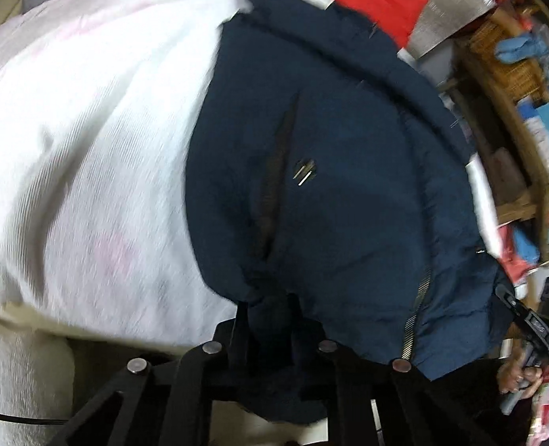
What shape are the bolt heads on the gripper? Round
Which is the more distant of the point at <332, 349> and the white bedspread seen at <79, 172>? the white bedspread seen at <79, 172>
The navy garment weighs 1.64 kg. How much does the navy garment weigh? 1.64 kg
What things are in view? A dark garment, pale bedding, black gripper fingers and blurry background clutter.
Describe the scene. A dark navy garment with zips lies spread over pale bedding and hangs down over its edge. Black gripper fingers reach in from the bottom of the view. Blurry, colourful items and something wooden or woven sit in the upper right.
